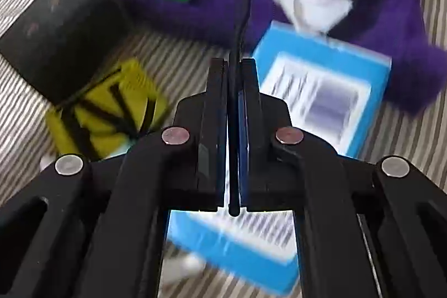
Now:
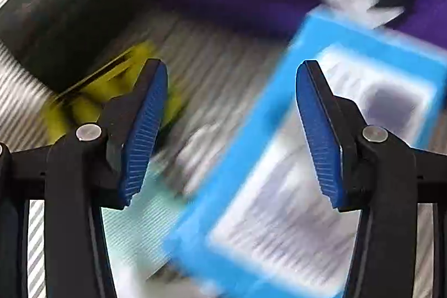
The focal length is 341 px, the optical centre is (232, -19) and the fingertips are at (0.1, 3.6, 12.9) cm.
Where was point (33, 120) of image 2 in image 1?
[37, 129]
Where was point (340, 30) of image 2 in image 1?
[295, 40]
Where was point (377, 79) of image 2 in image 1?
[319, 81]
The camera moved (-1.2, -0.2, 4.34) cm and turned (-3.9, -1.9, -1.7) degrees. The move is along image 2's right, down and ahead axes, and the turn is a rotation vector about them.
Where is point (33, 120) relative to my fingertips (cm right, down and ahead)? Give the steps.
Same point in image 1: (37, 129)
Lens distortion: too large to triangulate
Depth by eye ≈ 23.7 cm
Right of the camera ≈ -16.9 cm
Down from the camera ≈ 11.9 cm
Offset = (right, down, depth) - fingertips = (-16.9, 11.9, 23.7) - (0.1, 3.6, 12.9) = (-17.0, 8.3, 10.8) cm
Between the fingers? no
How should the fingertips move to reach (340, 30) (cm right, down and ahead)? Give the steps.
Same point in image 1: (295, 40)
Lens distortion: too large to triangulate
Depth by eye ≈ 17.8 cm
Right of the camera ≈ 5.9 cm
Down from the camera ≈ 2.7 cm
Offset = (right, down, depth) - fingertips = (5.9, 2.7, 17.8) - (0.1, 3.6, 12.9) = (5.8, -0.9, 4.9) cm
Between the fingers? no
